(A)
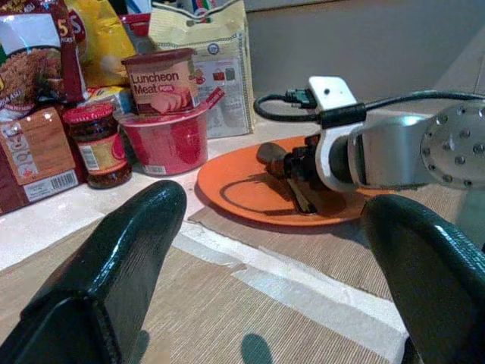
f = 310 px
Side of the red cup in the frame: left.
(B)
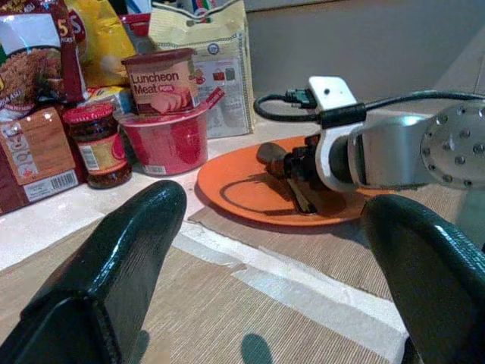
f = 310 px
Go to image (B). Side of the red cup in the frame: left.
